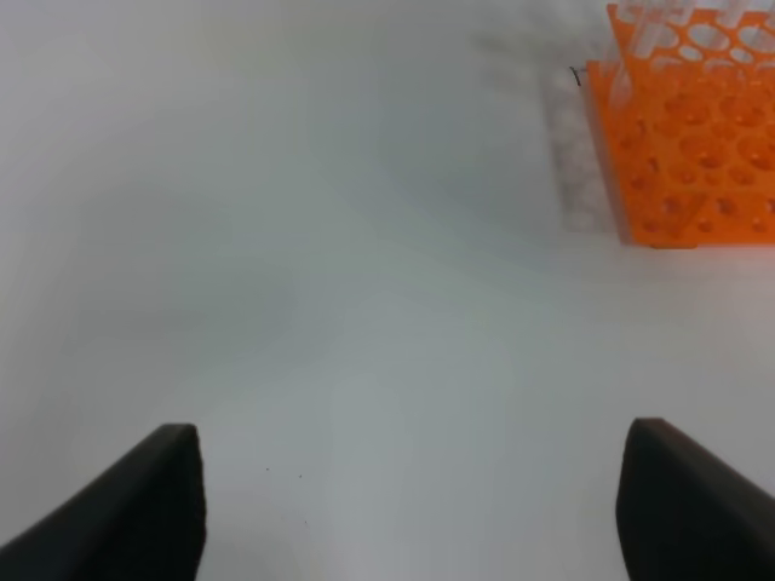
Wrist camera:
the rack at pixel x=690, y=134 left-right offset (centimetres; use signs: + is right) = 17
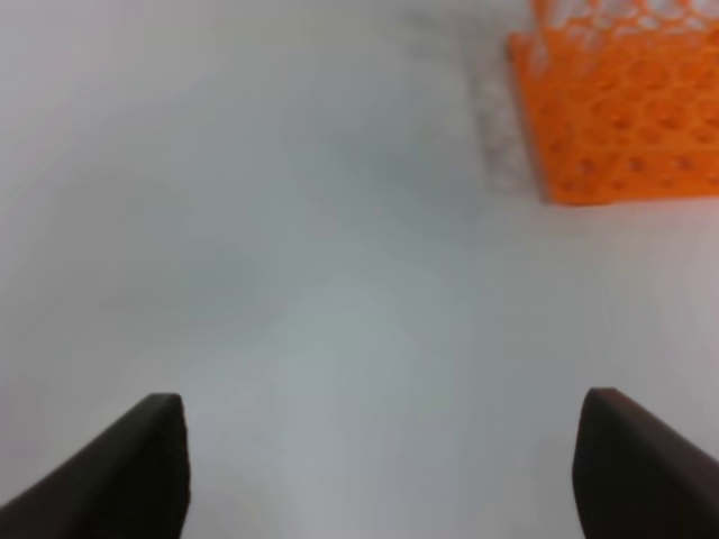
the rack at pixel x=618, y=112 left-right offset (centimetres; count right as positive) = 15
